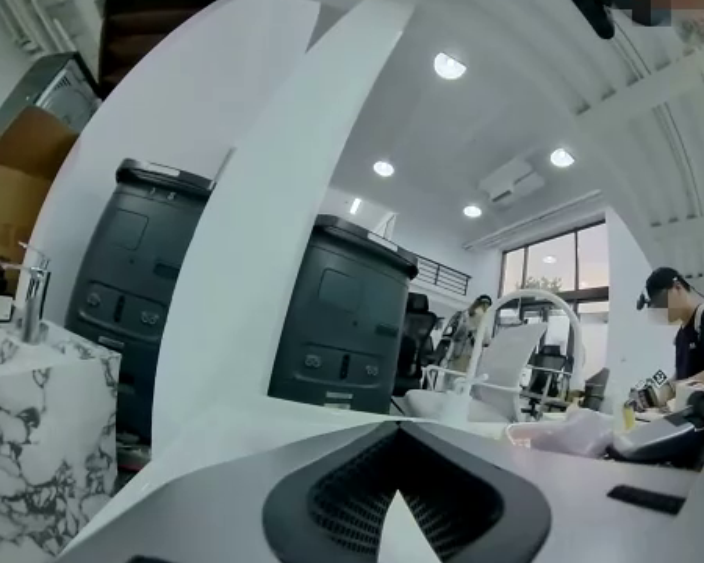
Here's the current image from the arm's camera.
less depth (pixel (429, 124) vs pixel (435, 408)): pixel (435, 408)
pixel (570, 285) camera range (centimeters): 399
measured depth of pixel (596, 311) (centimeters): 321
